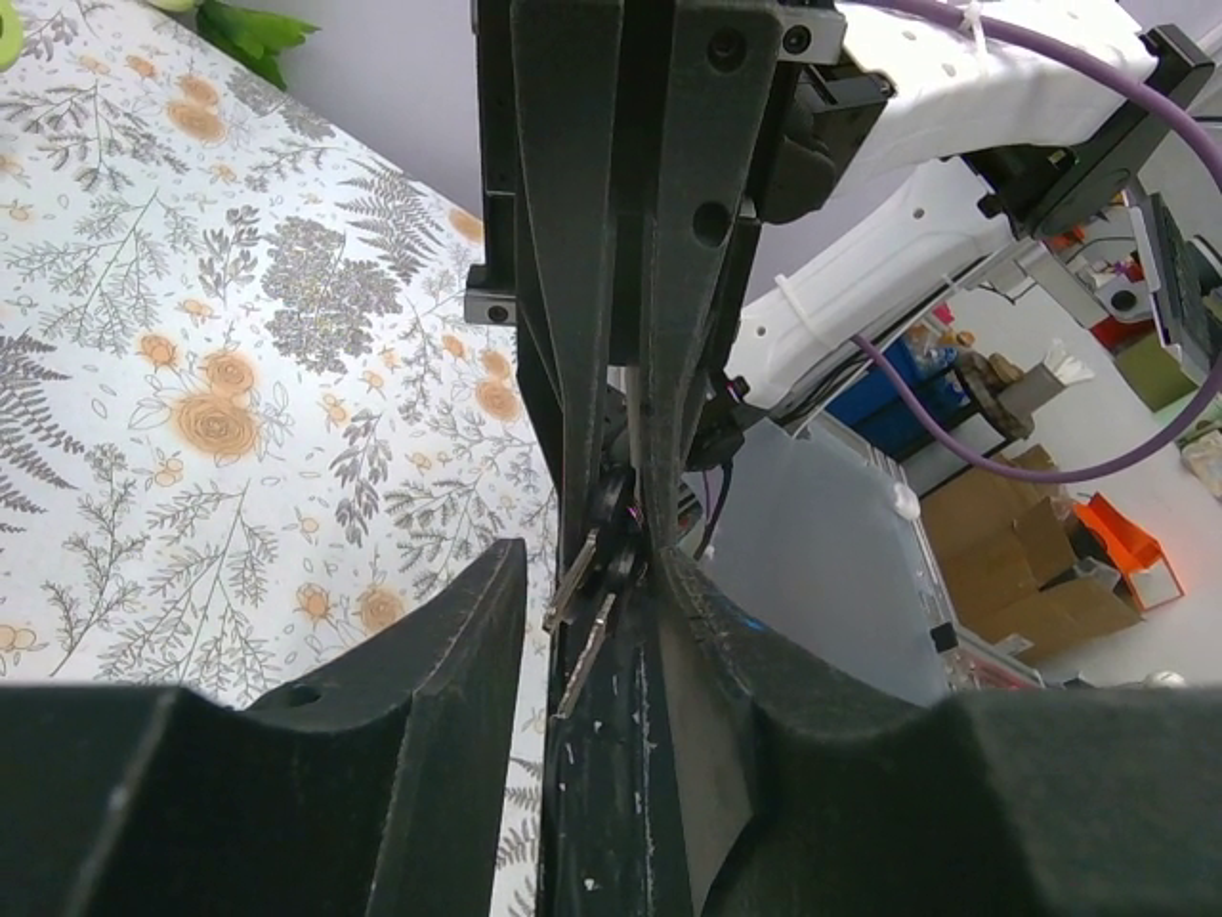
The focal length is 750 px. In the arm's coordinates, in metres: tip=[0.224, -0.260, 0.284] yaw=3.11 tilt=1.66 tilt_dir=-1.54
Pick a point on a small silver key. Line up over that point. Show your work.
Small silver key: at (566, 583)
Spot straight below the gripper: (573, 569)
Offset right in the picture ≈ 0.003 m
Offset up in the picture ≈ 0.001 m
Picture right, in the arm's axes = (cos(yaw), sin(yaw)) = (cos(3.11), sin(3.11)) = (-1.000, 0.032)
Picture up, in the arm's axes = (-sin(yaw), cos(yaw)) = (-0.032, -1.000)
Move = offset right × picture right + offset up × picture up = 0.003 × (-1.000, 0.032) + 0.001 × (-0.032, -1.000) = (-0.003, -0.001) m
New position = tip + move = (0.224, -0.260) + (-0.003, -0.001) = (0.221, -0.261) m
Distance to move = √((-0.003)² + (-0.001)²) = 0.003 m
Already lined up (within 0.02 m)? 0.003 < 0.02, so yes
